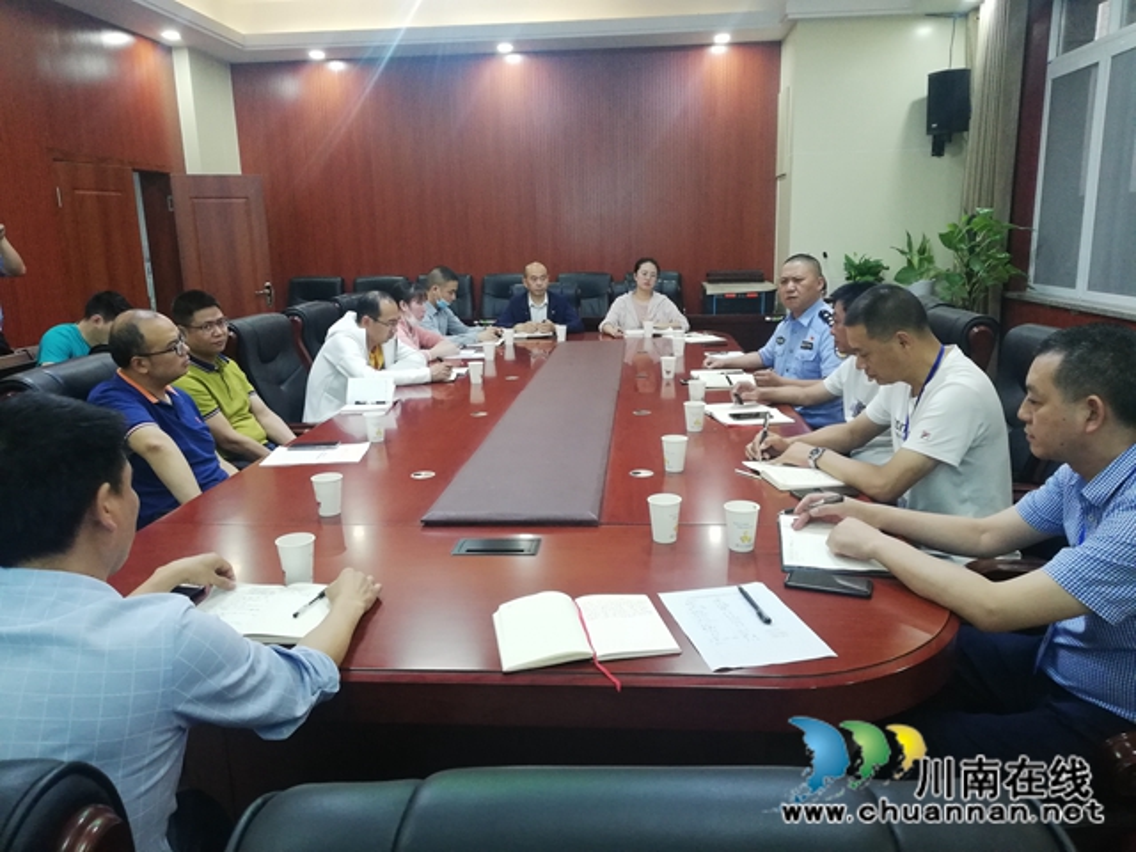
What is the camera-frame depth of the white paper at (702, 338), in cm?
551.1
